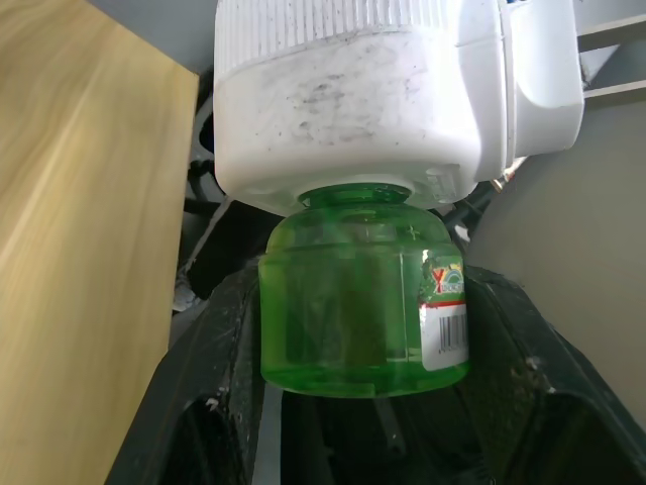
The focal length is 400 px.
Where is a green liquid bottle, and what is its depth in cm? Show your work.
Position in the image: (357, 304)
Edge pixels: (359, 183), (366, 399)
Span in pixels = √((366 − 359)² + (399 − 183)²) = 216 px
Actual span ≈ 3.7 cm
Depth = focal length × actual span / span in pixels = 400 × 3.7 / 216 = 6.9 cm
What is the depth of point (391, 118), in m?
0.065
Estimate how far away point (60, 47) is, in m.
0.371
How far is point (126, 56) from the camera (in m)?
0.440
